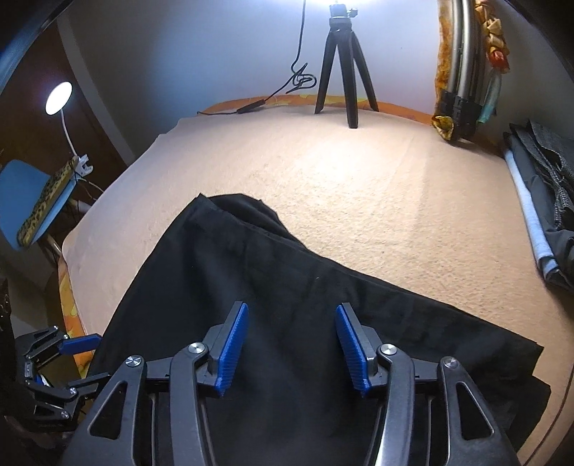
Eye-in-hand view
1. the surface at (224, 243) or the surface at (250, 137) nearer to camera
The surface at (224, 243)
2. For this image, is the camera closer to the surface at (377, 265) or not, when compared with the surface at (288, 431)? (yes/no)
No
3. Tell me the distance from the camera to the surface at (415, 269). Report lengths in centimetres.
15.0 cm
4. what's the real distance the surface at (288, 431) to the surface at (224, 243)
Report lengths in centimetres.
13.9 cm
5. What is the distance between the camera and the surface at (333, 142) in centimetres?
26.2 cm
